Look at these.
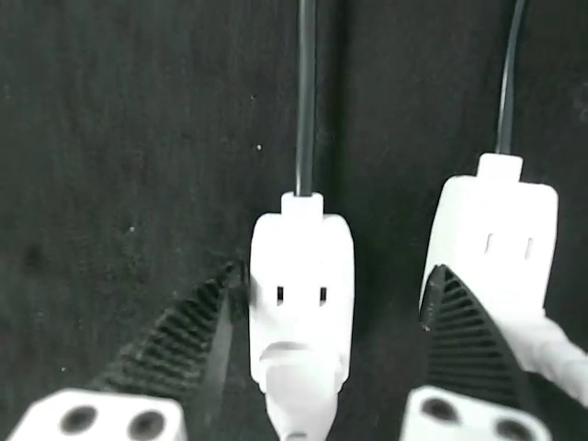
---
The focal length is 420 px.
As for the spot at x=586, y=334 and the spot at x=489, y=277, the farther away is the spot at x=586, y=334.
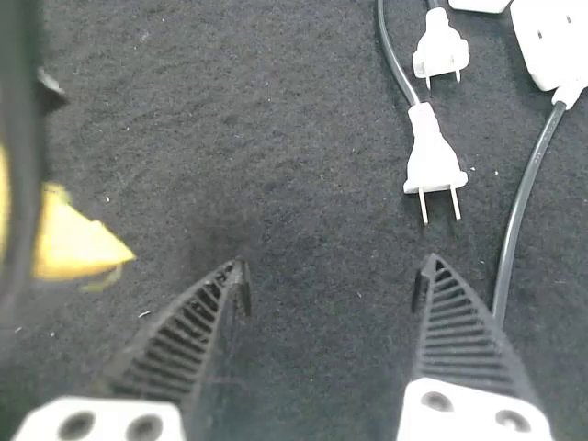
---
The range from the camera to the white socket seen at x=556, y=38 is 188 mm.
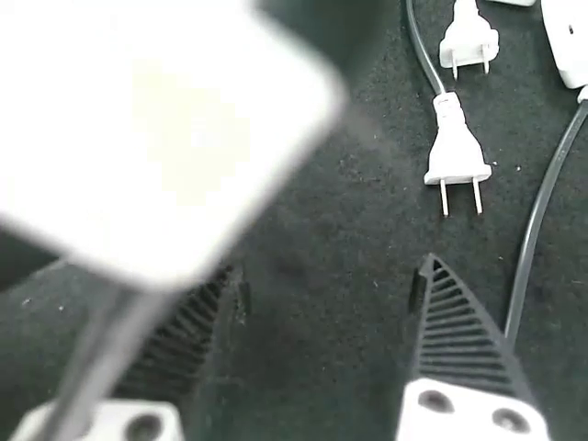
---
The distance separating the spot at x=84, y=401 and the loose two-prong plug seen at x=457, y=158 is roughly 149 mm.
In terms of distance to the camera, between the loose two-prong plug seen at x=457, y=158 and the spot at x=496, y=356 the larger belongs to the loose two-prong plug seen at x=457, y=158.
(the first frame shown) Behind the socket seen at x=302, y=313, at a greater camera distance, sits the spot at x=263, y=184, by 22 mm.
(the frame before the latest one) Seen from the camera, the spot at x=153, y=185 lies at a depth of 173 mm.
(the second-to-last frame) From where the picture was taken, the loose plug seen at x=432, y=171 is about 170 mm away.
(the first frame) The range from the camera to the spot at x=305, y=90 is 114 mm.
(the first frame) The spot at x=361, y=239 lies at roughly 135 mm from the camera.
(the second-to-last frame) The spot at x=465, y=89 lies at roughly 200 mm from the camera.
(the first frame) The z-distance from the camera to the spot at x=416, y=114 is 126 mm.
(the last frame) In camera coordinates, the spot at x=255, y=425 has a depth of 143 mm.
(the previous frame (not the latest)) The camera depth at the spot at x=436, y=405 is 77 mm.
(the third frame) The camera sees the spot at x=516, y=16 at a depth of 209 mm.
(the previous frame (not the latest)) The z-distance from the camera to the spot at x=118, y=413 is 74 mm.
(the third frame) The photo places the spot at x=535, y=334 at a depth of 161 mm.
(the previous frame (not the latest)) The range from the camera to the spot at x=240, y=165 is 178 mm.
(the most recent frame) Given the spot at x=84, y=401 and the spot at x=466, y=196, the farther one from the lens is the spot at x=466, y=196.
